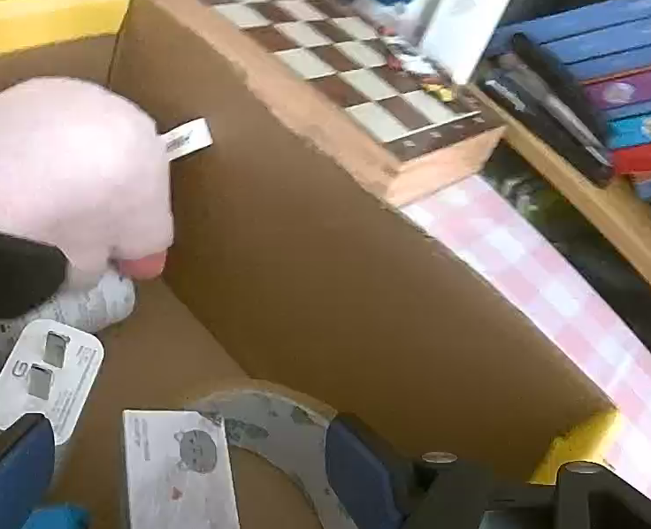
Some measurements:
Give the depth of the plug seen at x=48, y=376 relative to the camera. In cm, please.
17.9
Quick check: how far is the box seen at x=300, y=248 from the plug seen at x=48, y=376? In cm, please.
9.3
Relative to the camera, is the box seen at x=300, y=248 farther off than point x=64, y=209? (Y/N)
Y
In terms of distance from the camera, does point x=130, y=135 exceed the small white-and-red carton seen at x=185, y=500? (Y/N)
Y
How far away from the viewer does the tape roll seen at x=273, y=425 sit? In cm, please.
22.9
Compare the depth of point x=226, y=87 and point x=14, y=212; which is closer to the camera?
point x=14, y=212
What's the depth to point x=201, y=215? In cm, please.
25.3
